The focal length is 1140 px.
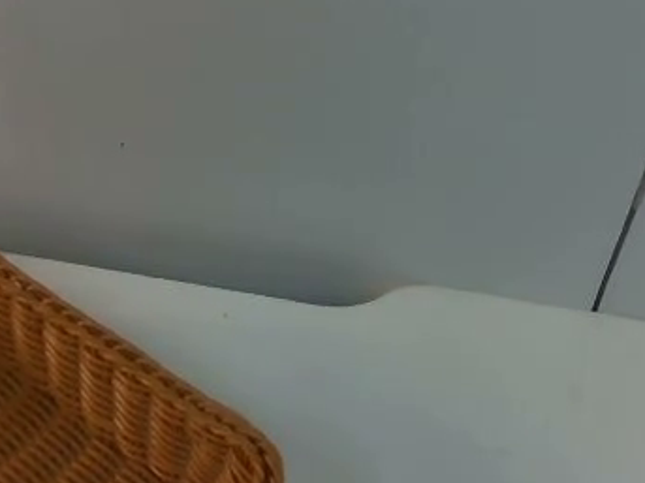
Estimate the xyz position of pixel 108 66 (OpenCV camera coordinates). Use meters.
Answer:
(-0.114, -0.093, 0.627)

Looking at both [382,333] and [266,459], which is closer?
[266,459]

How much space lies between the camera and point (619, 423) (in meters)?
0.66

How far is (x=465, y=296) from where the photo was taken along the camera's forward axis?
0.72 m

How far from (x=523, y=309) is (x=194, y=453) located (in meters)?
0.24

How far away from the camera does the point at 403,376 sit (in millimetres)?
670

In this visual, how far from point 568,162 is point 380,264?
0.478 feet

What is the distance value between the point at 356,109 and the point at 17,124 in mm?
200

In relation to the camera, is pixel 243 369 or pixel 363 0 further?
pixel 243 369

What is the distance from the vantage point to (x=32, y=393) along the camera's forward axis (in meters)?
0.64

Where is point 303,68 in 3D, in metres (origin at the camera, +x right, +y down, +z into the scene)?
(-0.009, -0.090, 0.603)

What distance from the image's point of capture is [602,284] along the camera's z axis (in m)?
0.69

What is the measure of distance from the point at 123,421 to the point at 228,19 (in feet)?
0.70

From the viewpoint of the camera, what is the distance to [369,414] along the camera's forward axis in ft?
2.14

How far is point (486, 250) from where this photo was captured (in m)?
0.69

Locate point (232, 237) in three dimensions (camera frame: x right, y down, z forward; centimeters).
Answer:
(-5.6, -0.2, 71.8)

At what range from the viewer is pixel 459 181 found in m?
0.64

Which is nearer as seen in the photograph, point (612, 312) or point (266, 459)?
point (266, 459)

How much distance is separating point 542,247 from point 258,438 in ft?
0.72

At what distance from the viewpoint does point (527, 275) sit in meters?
0.70

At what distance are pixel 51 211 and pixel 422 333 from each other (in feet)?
0.80
